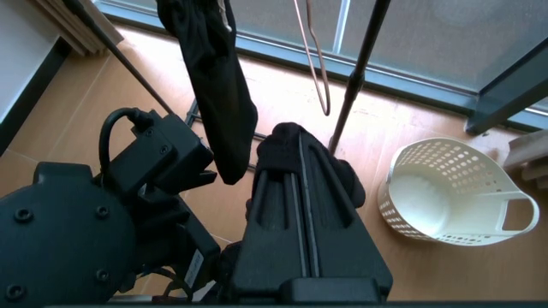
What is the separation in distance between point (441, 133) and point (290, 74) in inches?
31.96

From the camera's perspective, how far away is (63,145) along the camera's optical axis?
60.68 inches

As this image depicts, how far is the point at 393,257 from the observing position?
3.913 ft

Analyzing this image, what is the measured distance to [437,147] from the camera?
1.061 metres

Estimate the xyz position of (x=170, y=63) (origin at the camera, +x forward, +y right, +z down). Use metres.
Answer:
(1.612, -0.597, -0.531)

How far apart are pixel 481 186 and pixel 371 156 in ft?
1.460

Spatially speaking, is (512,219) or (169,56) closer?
(512,219)

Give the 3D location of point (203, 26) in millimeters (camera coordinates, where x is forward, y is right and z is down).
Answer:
(416, -105, -194)

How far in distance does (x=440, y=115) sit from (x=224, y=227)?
118.8 centimetres

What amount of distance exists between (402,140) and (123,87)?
1564 mm

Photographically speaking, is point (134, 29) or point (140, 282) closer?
point (140, 282)

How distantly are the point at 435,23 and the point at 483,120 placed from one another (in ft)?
1.612

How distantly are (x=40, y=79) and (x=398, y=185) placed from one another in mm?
2077

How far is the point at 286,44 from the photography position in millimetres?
1479

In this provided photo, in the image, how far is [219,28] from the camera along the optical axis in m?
0.468

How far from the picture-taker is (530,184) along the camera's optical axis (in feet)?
4.051

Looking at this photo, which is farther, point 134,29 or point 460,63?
point 134,29

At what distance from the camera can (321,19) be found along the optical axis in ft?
4.080

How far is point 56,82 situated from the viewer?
1.660 m

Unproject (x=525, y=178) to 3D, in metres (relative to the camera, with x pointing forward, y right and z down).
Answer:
(1.214, 1.117, 0.106)

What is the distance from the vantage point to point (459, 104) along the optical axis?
1.316 m
